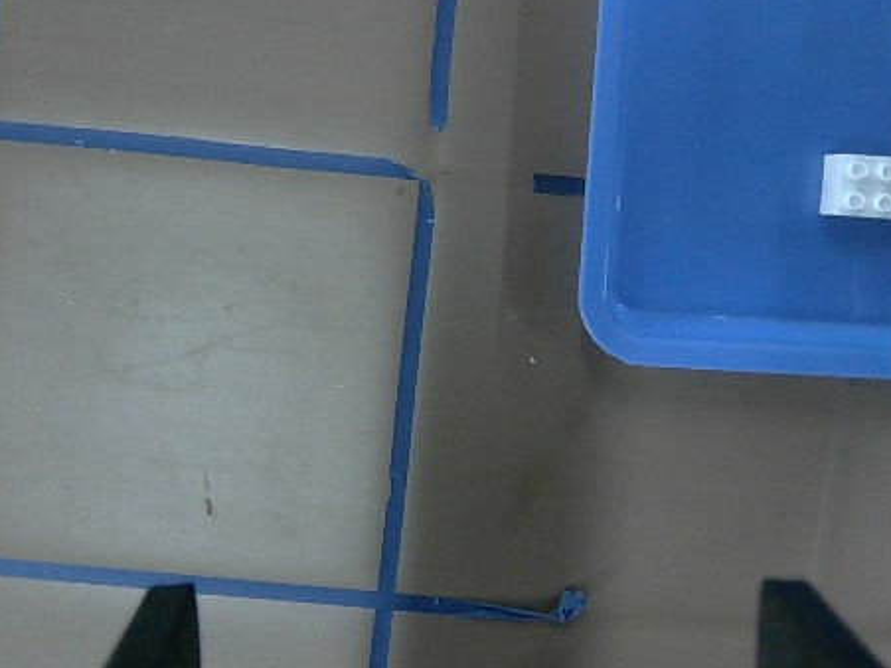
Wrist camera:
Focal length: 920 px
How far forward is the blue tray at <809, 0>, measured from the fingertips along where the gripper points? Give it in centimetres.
The blue tray at <809, 0>: 35.0 cm.
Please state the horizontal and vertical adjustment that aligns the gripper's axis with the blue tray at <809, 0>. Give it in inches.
It's 7.7 in to the right and 6.3 in up in the gripper's frame.
